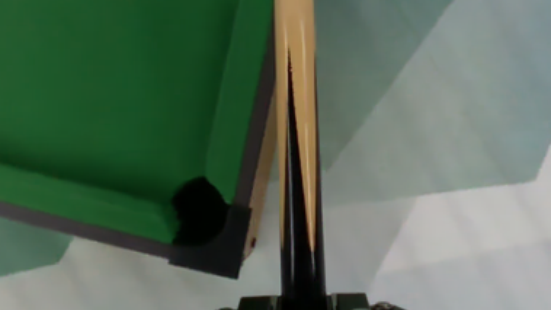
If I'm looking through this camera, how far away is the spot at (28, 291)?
Roughly 45.2 centimeters from the viewpoint.
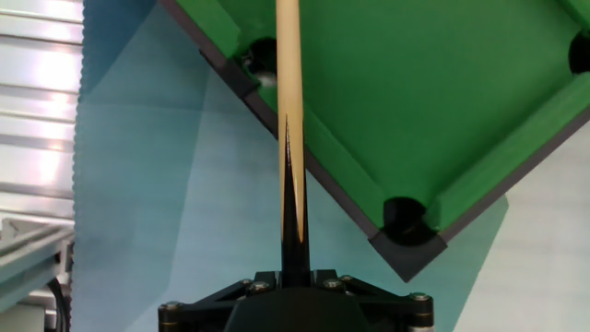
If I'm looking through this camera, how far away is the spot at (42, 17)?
Roughly 33.3 centimeters from the viewpoint.
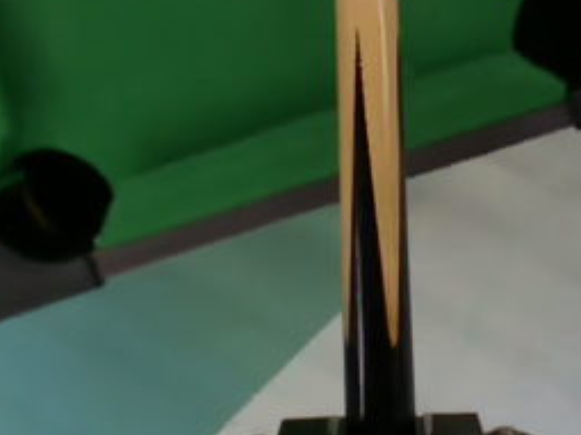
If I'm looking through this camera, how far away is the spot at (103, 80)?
Roughly 34.0 centimeters from the viewpoint.
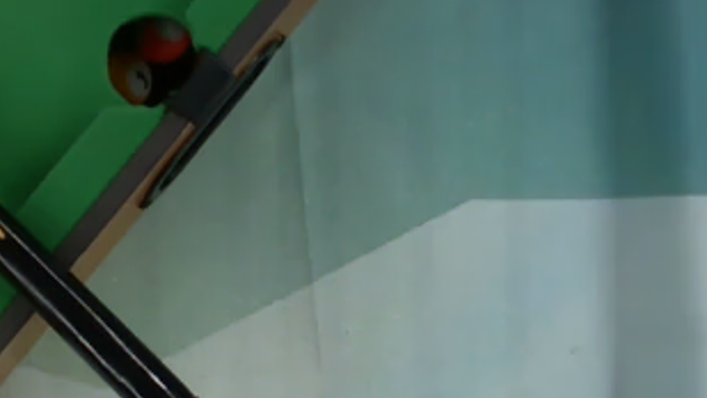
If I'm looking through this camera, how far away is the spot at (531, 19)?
Roughly 46.3 centimeters from the viewpoint.
